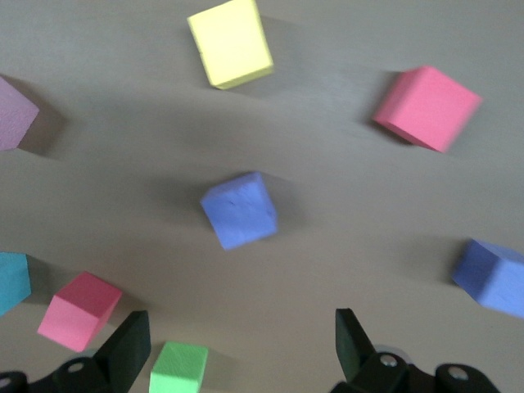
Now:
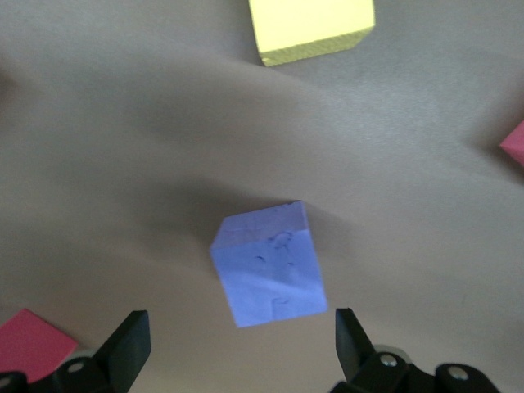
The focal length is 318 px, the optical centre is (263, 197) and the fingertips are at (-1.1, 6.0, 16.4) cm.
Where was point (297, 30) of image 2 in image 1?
[231, 71]
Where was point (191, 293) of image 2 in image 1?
[195, 244]
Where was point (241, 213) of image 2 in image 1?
[220, 184]
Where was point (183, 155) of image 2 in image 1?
[179, 152]
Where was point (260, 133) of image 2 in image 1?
[225, 132]
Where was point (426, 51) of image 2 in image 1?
[317, 68]
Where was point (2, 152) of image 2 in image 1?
[64, 164]
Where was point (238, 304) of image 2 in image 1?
[222, 235]
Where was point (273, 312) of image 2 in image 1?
[244, 237]
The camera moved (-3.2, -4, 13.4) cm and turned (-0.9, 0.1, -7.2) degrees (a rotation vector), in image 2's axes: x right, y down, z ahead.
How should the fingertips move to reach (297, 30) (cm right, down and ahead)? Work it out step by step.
In image 1: (231, 71)
Lens distortion: small
Corrected for the turn = (231, 71) rotated by (0.9, -0.1, 7.2) degrees = (247, 62)
Parallax in x = 247 - 297 = -50 px
Pixels from centre = 247 - 263 = -16 px
Depth = (focal length × move right - pixels from centre × move ahead) / parallax = (318 × (-3.2) - (-16) × 13.4) / (-50) = (-1017.6 - (-214.4)) / (-50) = -803.2 / (-50) = 16.1 cm
Right of the camera = (x - centre x) × depth / focal length = (297 - 263) × 16.1 / 318 = 1.7 cm
Down from the camera = (y - centre y) × depth / focal length = (30 - 197) × 16.1 / 318 = -8.5 cm
From the fingertips = (right, down, depth) - fingertips = (1.7, -8.5, 16.1) - (-1.1, 6.0, 16.4) = (2.8, -14.5, -0.3) cm
Would closing now pinch that exact spot? no
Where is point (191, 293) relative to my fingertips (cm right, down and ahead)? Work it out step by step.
In image 1: (195, 244)
Lens distortion: small
Corrected for the turn = (195, 244) rotated by (0.9, -0.1, 7.2) degrees = (190, 230)
Parallax in y = 230 - 293 = -63 px
Pixels from centre = 230 - 197 = 33 px
Depth = (focal length × move down - pixels from centre × move ahead) / parallax = (318 × (-4) - 33 × 13.4) / (-63) = (-1272 - 442.2) / (-63) = -1714.2 / (-63) = 27.2 cm
Right of the camera = (x - centre x) × depth / focal length = (191 - 263) × 27.2 / 318 = -6.2 cm
Down from the camera = (y - centre y) × depth / focal length = (293 - 197) × 27.2 / 318 = 8.2 cm
From the fingertips = (right, down, depth) - fingertips = (-6.2, 8.2, 27.2) - (-1.1, 6.0, 16.4) = (-5.1, 2.2, 10.8) cm
Would closing now pinch that exact spot? no
